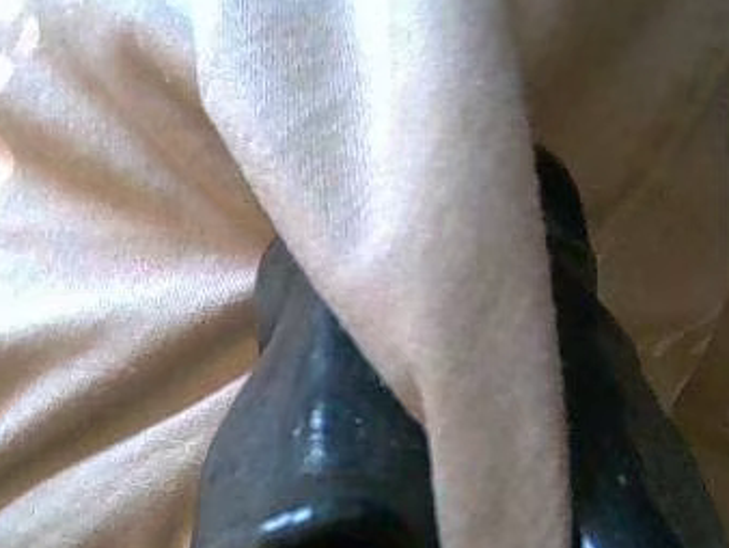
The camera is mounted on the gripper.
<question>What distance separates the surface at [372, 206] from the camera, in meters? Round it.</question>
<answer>approximately 0.06 m</answer>
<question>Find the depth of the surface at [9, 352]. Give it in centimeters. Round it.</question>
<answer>approximately 10 cm</answer>
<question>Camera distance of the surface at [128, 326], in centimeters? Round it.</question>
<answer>approximately 10 cm</answer>
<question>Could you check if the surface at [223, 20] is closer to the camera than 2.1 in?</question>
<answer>no</answer>
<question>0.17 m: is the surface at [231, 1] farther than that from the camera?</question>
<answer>no</answer>
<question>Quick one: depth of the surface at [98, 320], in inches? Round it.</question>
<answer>approximately 4 in</answer>
